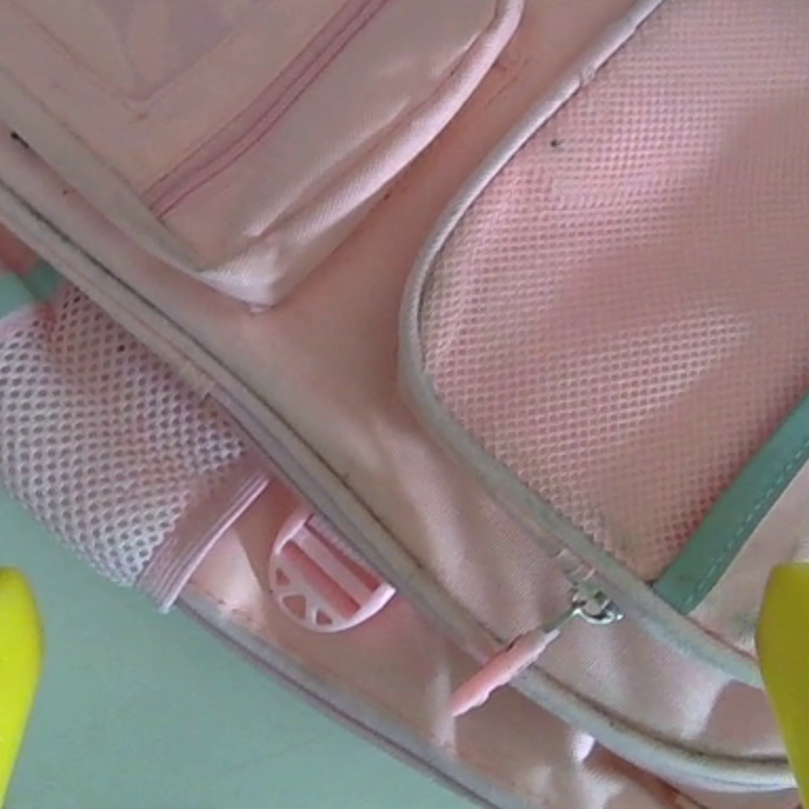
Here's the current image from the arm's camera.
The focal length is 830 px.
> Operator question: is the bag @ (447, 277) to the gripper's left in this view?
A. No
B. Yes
A
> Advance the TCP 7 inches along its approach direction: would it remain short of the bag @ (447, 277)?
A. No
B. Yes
A
